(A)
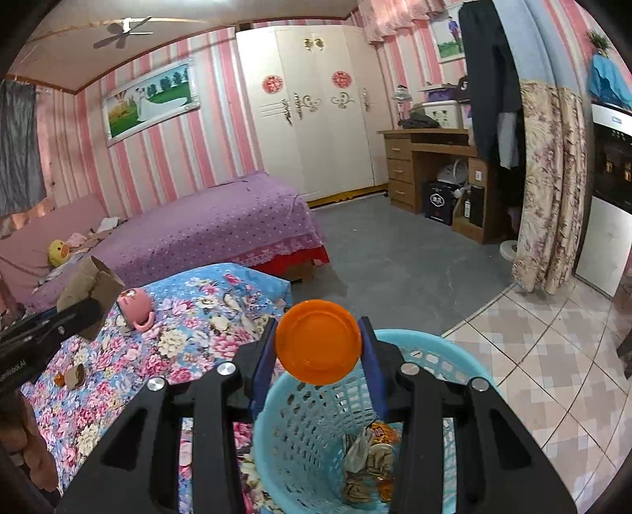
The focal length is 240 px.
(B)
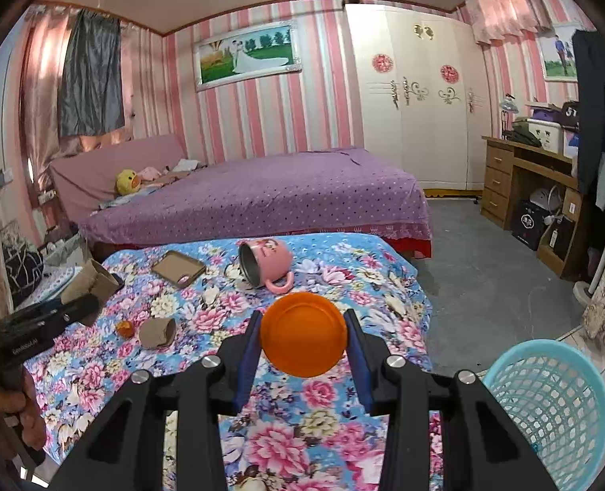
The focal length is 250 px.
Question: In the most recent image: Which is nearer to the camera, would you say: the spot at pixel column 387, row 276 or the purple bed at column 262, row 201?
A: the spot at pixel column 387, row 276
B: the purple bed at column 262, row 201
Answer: A

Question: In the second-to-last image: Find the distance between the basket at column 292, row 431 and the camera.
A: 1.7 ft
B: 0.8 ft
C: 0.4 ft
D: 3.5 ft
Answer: B

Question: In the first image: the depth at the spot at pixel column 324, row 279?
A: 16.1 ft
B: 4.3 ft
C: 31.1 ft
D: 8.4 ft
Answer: B

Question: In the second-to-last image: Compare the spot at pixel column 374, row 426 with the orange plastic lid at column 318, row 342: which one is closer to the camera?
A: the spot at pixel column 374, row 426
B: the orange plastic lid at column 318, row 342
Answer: B

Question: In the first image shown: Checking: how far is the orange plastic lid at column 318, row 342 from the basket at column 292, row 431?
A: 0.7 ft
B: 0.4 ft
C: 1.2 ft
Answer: A

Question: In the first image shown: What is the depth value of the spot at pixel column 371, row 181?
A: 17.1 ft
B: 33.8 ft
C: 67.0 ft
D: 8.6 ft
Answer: D

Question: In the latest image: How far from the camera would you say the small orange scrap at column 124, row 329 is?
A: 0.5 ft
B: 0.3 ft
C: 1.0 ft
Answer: C

